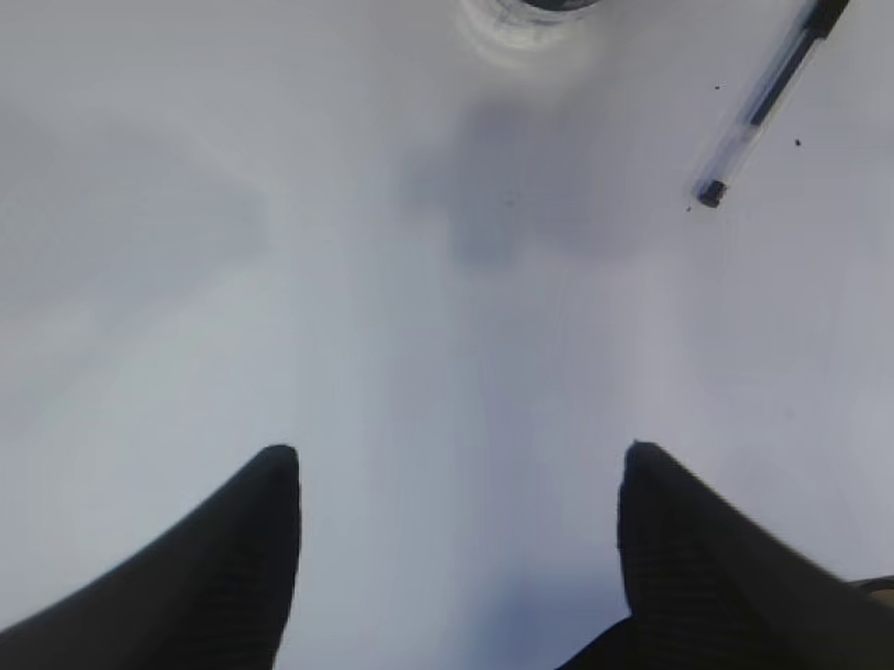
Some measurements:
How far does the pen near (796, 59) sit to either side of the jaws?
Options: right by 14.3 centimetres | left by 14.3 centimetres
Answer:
right by 14.3 centimetres
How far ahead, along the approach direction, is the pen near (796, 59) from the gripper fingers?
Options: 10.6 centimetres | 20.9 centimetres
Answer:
20.9 centimetres
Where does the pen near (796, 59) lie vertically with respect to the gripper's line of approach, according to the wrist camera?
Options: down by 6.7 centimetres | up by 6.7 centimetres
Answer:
up by 6.7 centimetres
